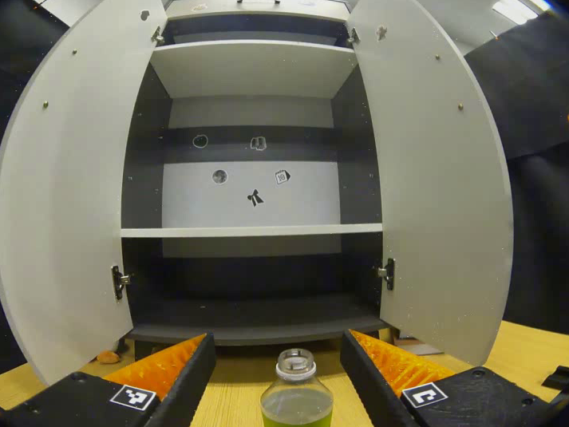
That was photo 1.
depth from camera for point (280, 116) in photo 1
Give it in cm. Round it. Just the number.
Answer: 67
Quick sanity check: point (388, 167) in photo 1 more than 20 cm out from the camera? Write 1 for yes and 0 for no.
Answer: 1
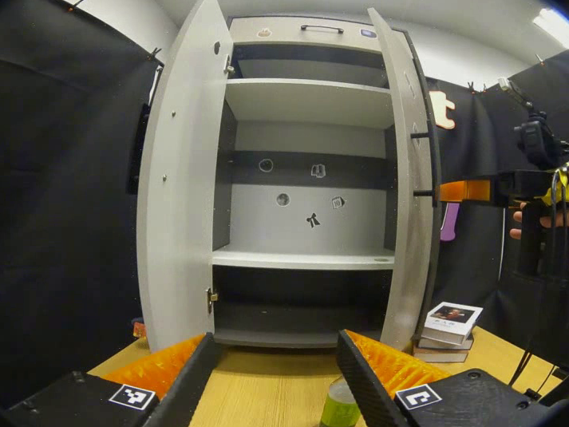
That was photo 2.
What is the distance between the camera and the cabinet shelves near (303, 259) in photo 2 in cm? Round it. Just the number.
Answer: 53
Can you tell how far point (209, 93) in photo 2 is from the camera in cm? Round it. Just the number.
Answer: 39
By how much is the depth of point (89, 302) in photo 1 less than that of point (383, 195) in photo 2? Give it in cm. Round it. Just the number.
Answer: 53
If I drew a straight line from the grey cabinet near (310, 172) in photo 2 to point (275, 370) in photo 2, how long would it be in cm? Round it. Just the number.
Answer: 62
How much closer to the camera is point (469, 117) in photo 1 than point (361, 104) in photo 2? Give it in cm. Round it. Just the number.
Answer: 37
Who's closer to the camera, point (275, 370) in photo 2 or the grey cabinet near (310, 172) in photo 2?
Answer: point (275, 370) in photo 2
